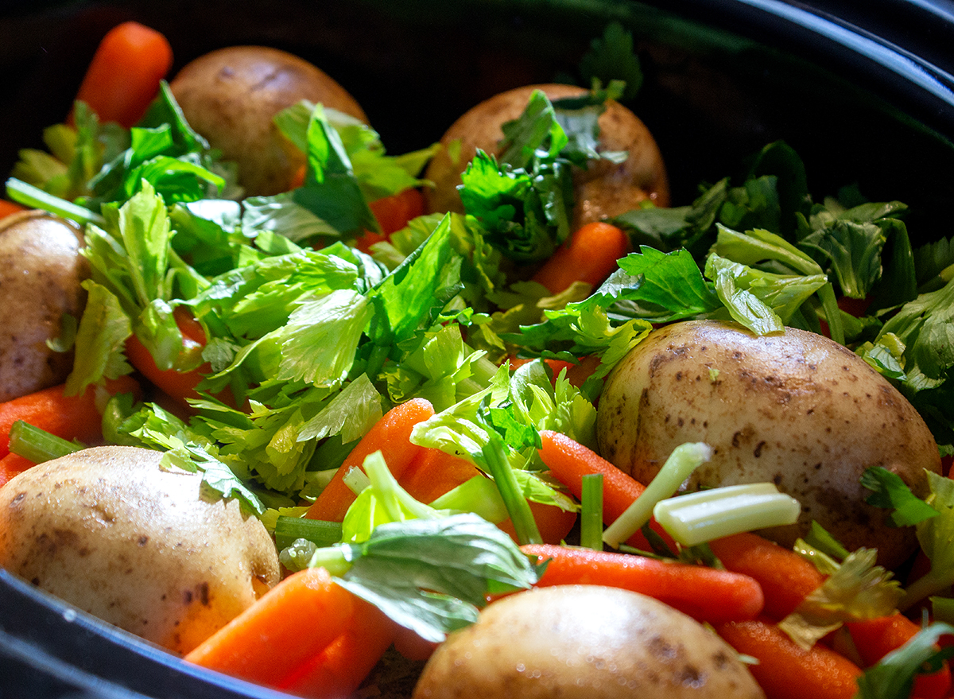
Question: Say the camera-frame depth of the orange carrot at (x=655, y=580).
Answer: around 0.229 metres

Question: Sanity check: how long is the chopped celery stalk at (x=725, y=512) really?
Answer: around 0.031 metres

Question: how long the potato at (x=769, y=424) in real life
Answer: around 0.080 metres

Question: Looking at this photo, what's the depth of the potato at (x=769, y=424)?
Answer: around 0.242 metres

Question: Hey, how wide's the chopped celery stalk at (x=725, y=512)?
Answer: around 0.010 metres

